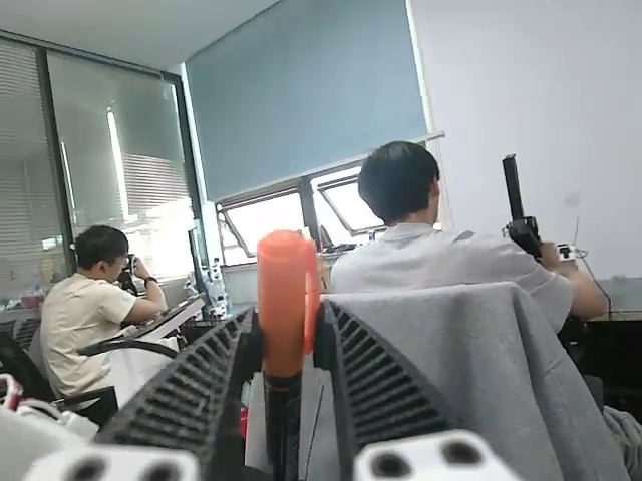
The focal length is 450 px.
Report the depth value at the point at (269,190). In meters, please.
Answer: 2.77 m
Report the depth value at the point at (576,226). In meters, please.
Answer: 1.74 m
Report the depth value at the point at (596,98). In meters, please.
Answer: 1.68 m
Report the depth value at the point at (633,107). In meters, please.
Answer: 1.61 m
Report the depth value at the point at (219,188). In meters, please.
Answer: 3.06 m
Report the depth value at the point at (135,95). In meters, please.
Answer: 3.08 m
